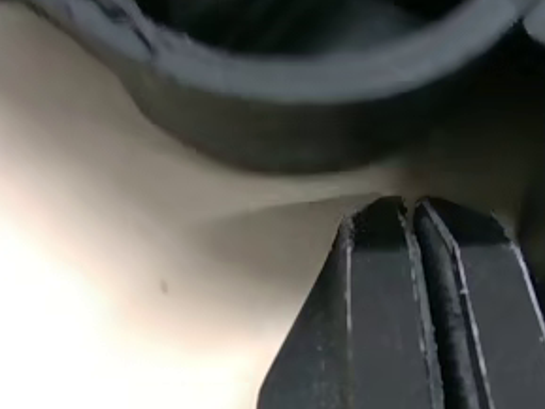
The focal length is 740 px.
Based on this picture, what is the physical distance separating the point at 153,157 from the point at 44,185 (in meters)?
0.016

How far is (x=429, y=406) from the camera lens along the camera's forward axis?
0.058 m

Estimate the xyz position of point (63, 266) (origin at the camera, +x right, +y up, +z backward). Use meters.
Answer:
(-0.028, -0.009, -0.105)

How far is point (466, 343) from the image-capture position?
64 millimetres

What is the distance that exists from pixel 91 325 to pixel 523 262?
58 millimetres

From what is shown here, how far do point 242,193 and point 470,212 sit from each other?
3.8 centimetres

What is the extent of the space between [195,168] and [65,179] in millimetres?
18

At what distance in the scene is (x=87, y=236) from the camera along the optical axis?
10.6 centimetres

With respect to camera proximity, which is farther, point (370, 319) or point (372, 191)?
point (372, 191)

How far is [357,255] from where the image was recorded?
7.4 centimetres

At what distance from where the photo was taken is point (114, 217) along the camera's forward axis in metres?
0.107

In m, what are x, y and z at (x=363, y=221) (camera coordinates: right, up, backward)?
(0.010, -0.002, -0.081)

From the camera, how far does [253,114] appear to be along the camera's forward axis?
0.268 feet

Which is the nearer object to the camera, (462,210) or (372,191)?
(462,210)

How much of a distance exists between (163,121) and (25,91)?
28mm

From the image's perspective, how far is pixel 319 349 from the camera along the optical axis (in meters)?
0.065

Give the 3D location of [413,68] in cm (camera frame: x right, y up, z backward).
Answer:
(1.5, 1.5, -7.9)

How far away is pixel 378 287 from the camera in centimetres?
6.9

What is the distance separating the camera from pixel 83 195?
0.109 m
